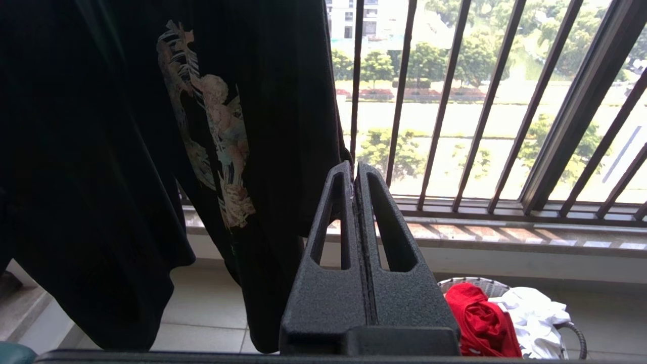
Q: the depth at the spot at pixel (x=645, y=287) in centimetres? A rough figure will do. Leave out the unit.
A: 121
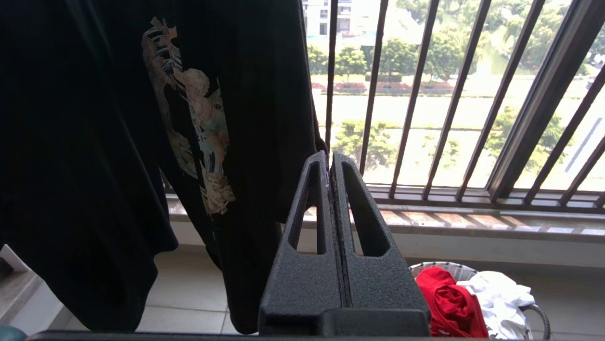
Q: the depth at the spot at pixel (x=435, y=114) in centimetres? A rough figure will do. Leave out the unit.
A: 102
